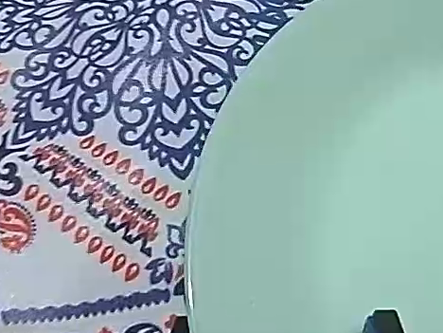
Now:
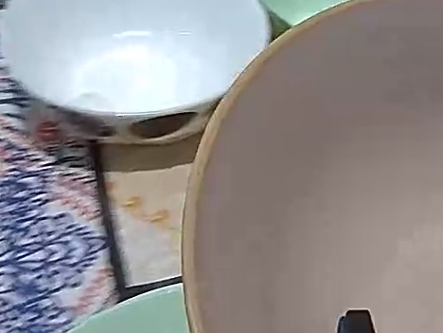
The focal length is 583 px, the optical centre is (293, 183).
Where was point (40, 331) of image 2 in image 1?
hidden
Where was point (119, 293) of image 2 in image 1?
hidden
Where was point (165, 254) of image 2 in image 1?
out of view
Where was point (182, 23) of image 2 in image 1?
out of view
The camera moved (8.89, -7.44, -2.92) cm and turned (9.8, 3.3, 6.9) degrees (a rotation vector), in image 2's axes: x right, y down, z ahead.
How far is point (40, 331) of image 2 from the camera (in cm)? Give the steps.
Same point in image 1: hidden, so can't triangulate
Depth ≈ 22.5 cm
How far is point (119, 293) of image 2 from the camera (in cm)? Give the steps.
Same point in image 1: hidden, so can't triangulate
Depth ≈ 24.1 cm
